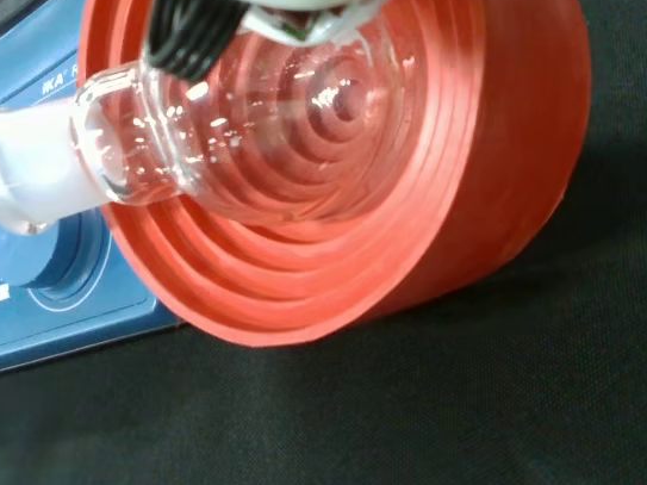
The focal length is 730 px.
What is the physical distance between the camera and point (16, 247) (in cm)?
19.9

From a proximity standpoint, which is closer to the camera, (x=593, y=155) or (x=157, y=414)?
(x=593, y=155)

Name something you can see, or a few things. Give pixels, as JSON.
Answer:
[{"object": "flask", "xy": [222, 143]}]

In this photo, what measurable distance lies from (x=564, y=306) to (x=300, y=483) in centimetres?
6.6

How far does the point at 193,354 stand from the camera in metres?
0.198

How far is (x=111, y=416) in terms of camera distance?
205 mm

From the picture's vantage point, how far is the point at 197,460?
17.7cm

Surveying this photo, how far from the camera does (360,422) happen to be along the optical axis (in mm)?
155

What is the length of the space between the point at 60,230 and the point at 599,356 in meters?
0.134

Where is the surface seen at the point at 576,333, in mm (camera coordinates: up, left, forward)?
(-17, -47, 137)

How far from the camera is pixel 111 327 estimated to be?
0.193 meters

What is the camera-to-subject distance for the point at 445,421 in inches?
5.64

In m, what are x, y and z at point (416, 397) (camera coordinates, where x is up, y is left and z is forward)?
(-0.032, -0.019, 0.150)

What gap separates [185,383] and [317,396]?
0.046 metres

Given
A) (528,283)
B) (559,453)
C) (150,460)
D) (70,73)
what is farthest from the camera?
(70,73)

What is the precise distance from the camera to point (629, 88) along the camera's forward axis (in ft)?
0.503

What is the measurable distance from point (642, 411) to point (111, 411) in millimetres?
142
